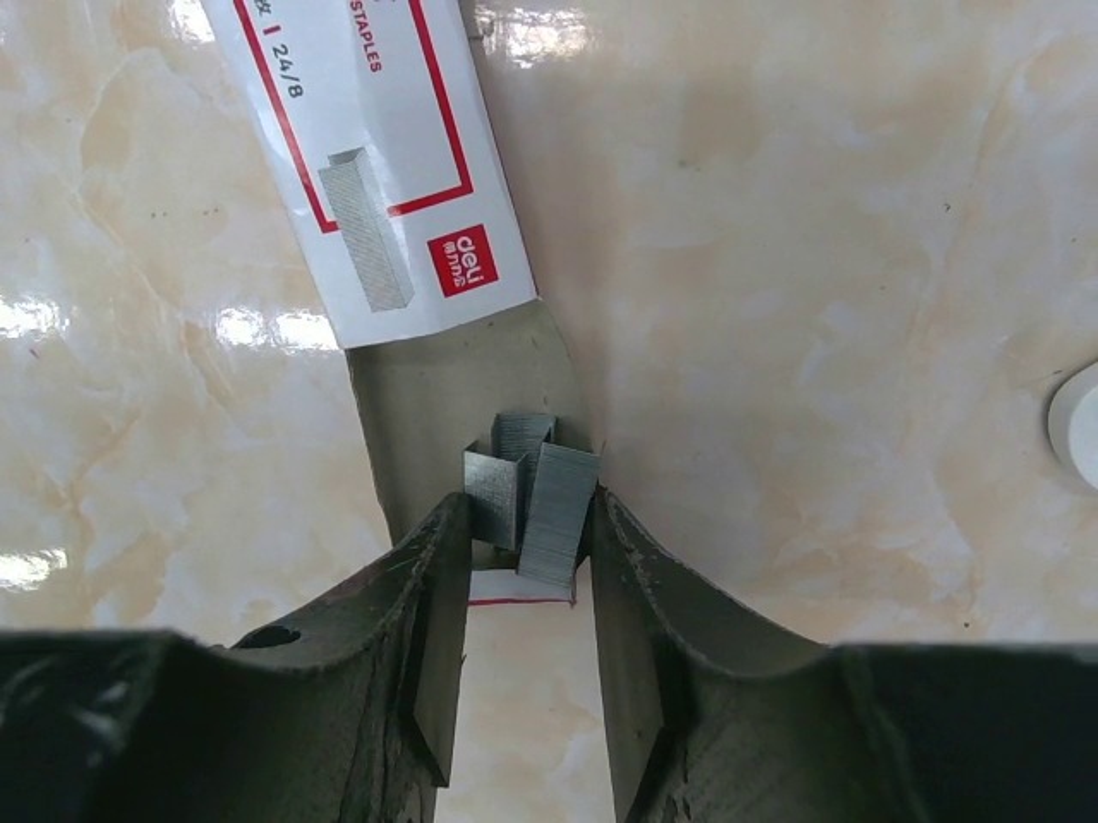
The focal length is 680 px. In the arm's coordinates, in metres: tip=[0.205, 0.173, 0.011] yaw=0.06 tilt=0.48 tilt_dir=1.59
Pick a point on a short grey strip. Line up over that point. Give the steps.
Short grey strip: at (567, 479)
Where the gripper would land: (532, 508)
Error right in the image ~ 0.008 m
Error up in the image ~ 0.010 m
Image right, in the arm's axes = (cos(yaw), sin(yaw)) = (cos(0.06), sin(0.06)) = (0.998, 0.060)
Image up, in the arm's axes = (-sin(yaw), cos(yaw)) = (-0.060, 0.998)
Move = error right * image right + error up * image up = 0.008 * (0.998, 0.060) + 0.010 * (-0.060, 0.998) = (0.007, 0.010) m
Target = tip + move = (0.205, 0.173) + (0.007, 0.010) = (0.212, 0.183) m
Distance to move = sqrt(0.007**2 + 0.010**2) = 0.012 m
Lined up before moving (within 0.02 m)? 0.012 < 0.02, so yes
